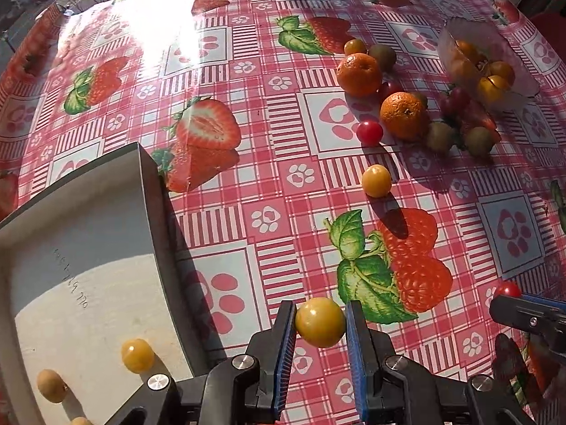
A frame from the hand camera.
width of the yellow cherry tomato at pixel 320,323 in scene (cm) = 2.2
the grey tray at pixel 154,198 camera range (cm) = 16.1
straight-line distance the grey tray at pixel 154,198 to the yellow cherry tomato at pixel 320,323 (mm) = 136
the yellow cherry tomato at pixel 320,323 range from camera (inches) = 4.3
